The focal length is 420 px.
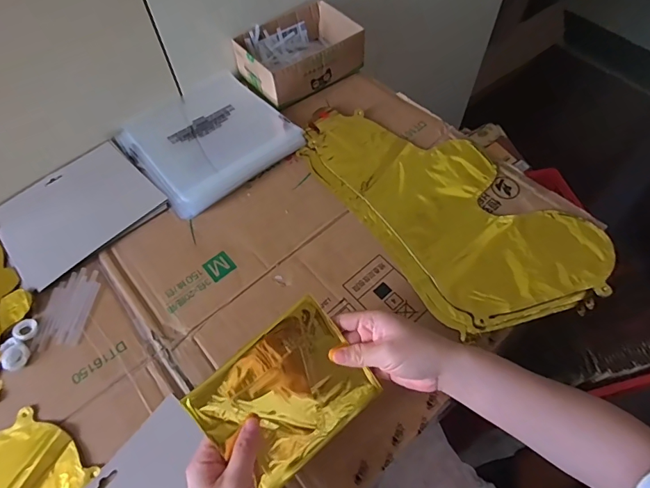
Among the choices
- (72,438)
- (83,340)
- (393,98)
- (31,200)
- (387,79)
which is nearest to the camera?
(72,438)

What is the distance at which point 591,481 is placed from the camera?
39.8 cm

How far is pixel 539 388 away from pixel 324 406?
195 mm

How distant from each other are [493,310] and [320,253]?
22.0cm

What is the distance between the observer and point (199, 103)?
681mm

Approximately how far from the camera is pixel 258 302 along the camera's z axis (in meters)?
0.511

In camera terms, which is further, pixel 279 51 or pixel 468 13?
pixel 468 13

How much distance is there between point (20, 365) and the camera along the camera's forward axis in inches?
18.59

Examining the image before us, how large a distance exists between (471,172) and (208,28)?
1.576ft

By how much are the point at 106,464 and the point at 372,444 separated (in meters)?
0.269

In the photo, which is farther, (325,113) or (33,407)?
(325,113)

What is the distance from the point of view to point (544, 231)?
56.1 cm

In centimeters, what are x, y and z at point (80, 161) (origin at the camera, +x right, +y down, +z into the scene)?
(-37.5, -12.6, 62.9)

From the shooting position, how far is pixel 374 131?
0.644 meters

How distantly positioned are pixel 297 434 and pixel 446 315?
22.4 centimetres

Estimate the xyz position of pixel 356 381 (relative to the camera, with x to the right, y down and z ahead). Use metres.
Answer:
(0.030, 0.130, 0.404)

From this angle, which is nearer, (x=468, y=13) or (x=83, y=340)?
(x=83, y=340)

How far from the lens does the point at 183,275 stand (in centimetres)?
53.0

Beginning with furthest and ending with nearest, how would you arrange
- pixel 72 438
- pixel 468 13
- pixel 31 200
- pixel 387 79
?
pixel 468 13
pixel 387 79
pixel 31 200
pixel 72 438

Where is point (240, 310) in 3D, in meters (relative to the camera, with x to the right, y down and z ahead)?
(-0.102, 0.080, 0.506)

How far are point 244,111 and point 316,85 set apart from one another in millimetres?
128

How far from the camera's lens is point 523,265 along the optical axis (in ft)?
1.767

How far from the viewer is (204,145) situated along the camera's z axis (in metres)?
0.627
